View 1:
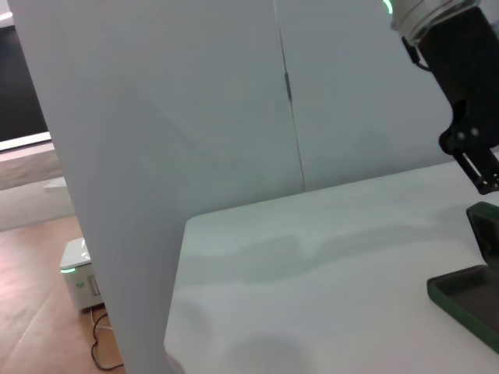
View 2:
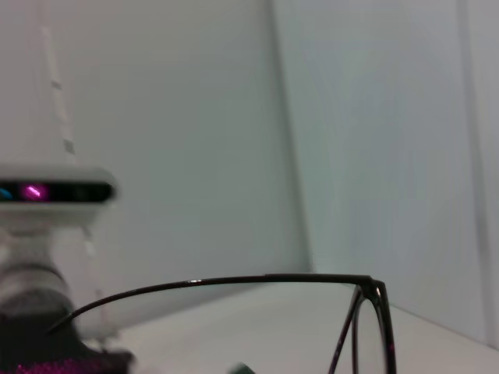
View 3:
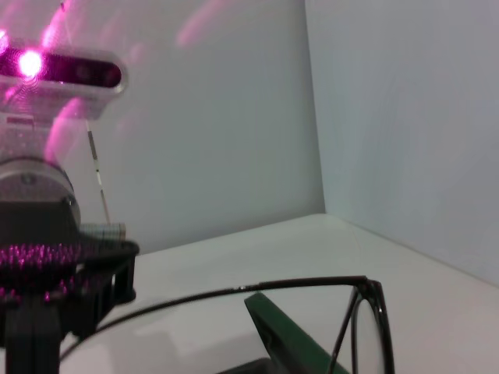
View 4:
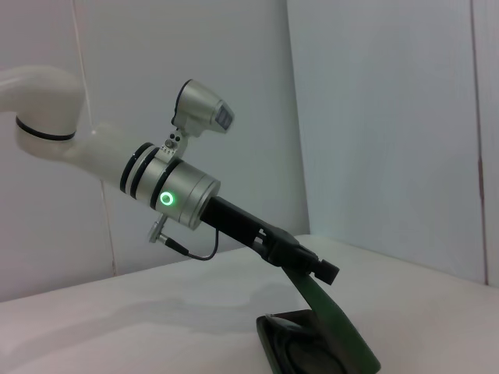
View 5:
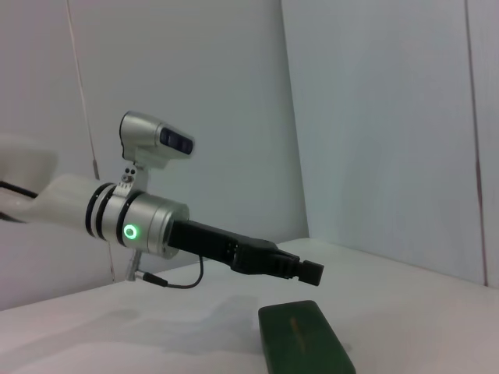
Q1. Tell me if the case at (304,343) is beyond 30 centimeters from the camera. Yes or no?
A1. Yes.

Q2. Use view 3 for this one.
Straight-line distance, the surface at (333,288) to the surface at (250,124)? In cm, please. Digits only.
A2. 34.5

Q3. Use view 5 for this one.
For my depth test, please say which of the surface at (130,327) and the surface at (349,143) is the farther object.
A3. surface at (349,143)

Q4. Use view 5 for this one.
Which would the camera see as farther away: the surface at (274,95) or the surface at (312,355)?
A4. surface at (274,95)

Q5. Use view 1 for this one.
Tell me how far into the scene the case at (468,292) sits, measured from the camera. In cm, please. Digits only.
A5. 44.0

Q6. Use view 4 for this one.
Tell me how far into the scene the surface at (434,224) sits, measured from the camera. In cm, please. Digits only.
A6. 66.4

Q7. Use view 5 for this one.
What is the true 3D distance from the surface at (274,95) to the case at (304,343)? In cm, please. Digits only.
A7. 59.7

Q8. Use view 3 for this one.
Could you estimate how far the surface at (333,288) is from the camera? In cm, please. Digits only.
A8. 61.2

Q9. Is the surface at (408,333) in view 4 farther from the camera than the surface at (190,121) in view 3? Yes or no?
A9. No.

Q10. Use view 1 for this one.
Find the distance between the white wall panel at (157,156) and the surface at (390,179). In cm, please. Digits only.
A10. 41.1

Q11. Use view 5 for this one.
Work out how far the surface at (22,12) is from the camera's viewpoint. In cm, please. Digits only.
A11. 70.0

